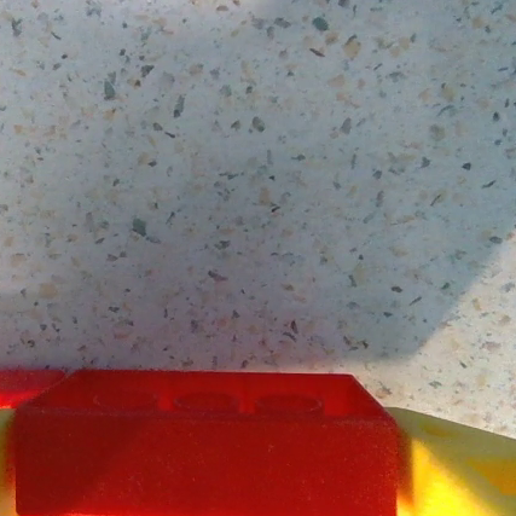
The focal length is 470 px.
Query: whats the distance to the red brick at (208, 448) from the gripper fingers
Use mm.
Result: About 17 mm.
